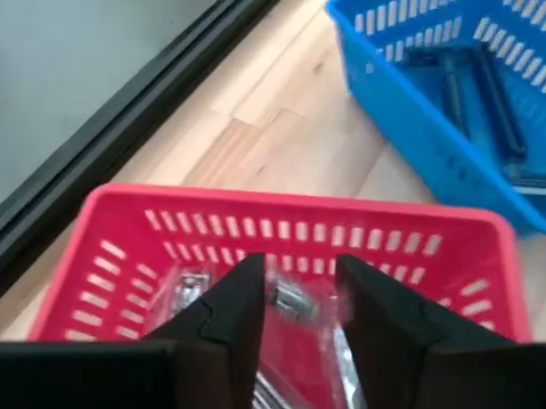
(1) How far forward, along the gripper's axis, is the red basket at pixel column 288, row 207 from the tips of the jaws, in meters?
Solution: 0.029
